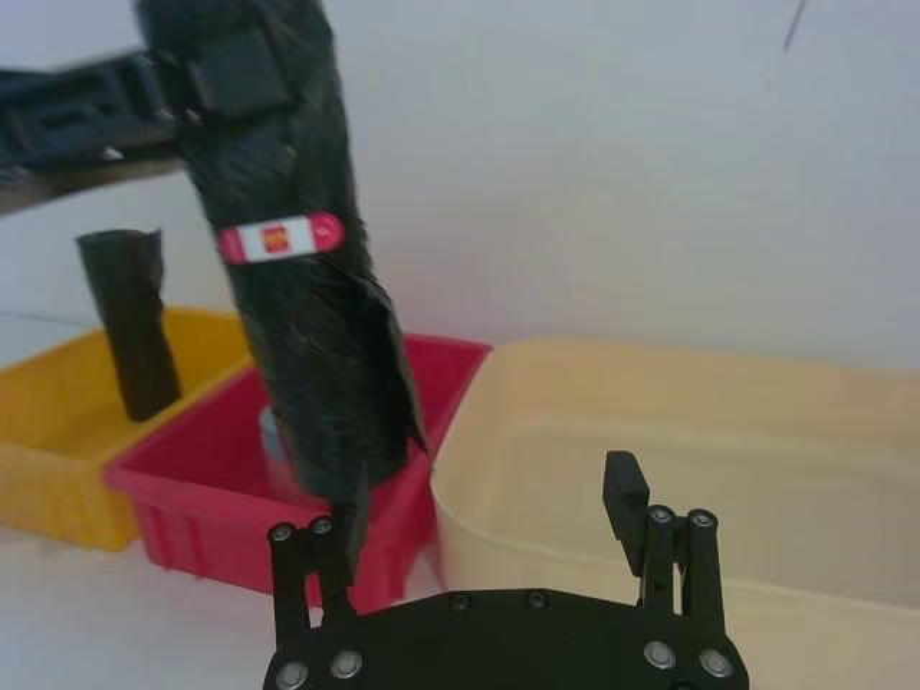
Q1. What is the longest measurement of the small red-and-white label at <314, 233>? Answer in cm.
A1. 3.6 cm

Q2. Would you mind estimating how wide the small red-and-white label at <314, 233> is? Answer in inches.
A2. 0.4 in

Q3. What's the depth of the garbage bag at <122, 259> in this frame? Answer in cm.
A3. 39.3 cm

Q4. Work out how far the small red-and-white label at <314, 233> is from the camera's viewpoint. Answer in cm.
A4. 15.5 cm

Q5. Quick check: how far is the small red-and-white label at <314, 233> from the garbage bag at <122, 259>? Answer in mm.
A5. 308 mm

